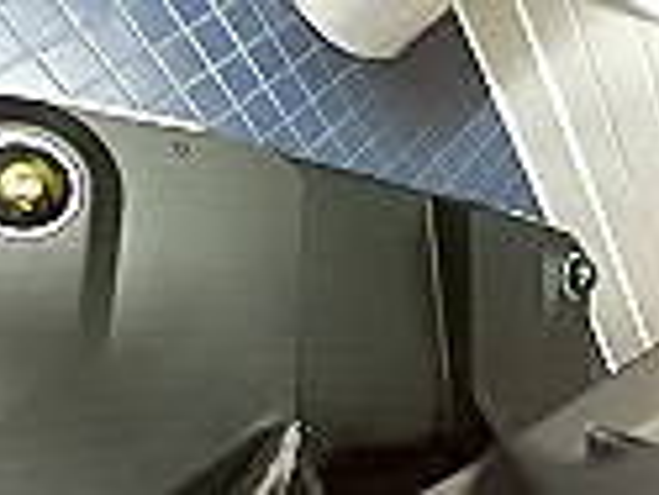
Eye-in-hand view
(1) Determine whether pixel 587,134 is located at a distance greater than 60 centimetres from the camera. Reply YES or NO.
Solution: YES
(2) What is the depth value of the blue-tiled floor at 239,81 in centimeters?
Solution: 61.4 centimetres
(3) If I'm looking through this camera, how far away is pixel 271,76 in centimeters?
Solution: 63.9 centimetres
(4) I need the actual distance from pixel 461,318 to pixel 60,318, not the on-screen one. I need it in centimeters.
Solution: 32.8 centimetres
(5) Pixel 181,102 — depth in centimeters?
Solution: 57.3 centimetres
